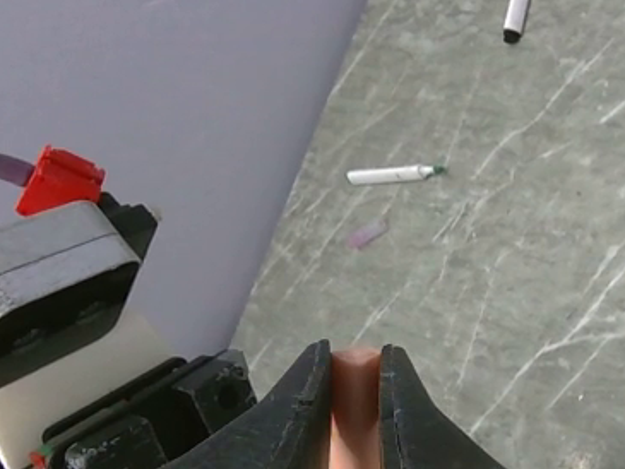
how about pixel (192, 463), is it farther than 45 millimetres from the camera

Yes

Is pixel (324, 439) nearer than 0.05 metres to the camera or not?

No

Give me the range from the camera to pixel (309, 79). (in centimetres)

69.5 centimetres

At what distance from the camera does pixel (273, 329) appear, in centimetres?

64.8 centimetres

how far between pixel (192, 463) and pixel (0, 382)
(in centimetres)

11.9 centimetres

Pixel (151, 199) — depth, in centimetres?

65.1 centimetres

